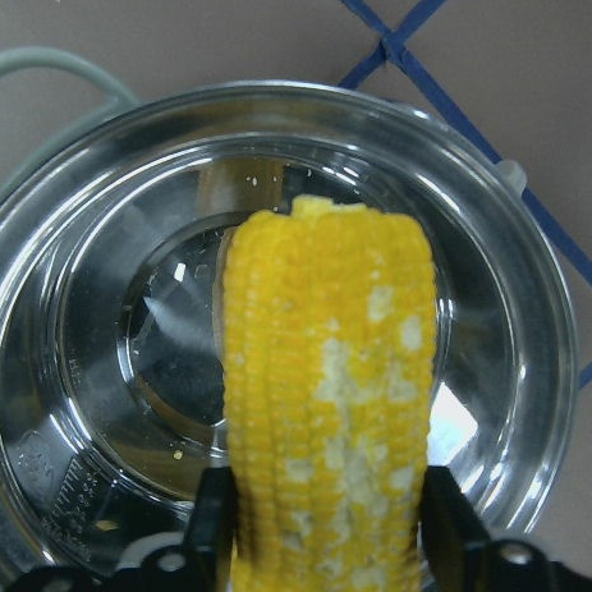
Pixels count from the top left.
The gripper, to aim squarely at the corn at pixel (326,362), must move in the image up.
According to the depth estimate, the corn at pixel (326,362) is 0.136m from the camera.
